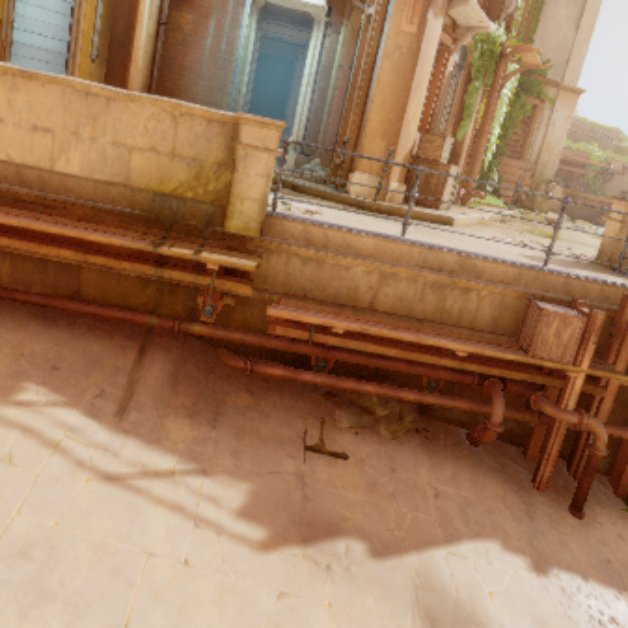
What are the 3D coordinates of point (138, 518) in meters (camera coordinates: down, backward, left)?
(1.85, -5.53, 1.59)

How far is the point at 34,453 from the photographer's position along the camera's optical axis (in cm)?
566

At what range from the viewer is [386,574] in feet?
19.9

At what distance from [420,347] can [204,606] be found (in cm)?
438

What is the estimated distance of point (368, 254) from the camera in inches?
313

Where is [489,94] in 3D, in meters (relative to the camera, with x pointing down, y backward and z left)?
(-5.98, -15.90, -4.76)

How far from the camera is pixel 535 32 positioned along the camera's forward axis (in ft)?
64.7

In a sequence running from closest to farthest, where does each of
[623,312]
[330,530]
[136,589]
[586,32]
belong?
[136,589] → [330,530] → [623,312] → [586,32]

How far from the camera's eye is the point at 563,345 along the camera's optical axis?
25.0ft

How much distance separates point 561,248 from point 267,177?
276 inches

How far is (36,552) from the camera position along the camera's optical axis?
15.7 feet

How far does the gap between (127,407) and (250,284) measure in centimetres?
209

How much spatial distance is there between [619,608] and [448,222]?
269 inches

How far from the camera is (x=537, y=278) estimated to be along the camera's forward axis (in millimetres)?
8160

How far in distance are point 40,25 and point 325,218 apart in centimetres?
892

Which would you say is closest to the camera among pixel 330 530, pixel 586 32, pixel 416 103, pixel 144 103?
pixel 330 530

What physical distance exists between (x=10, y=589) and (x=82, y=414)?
2.22 m

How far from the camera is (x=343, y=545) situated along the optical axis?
6.22m

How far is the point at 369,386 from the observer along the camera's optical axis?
7984 mm

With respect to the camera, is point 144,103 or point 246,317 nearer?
point 144,103

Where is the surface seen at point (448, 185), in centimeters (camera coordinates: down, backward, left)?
(-277, -1265, -288)

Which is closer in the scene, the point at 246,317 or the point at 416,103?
the point at 246,317

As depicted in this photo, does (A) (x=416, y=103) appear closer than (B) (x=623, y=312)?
No
